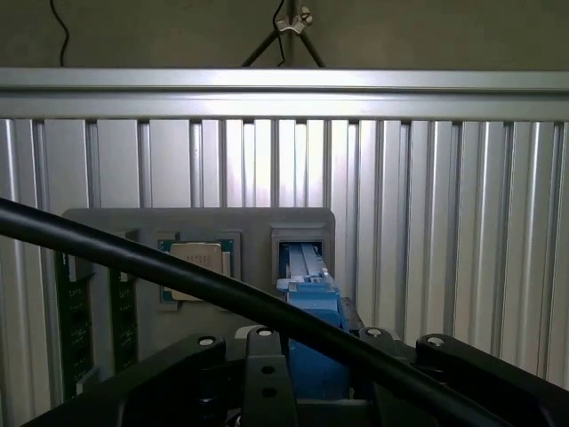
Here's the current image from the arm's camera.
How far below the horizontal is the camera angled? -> 86 degrees
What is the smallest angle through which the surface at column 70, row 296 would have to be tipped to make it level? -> 77 degrees
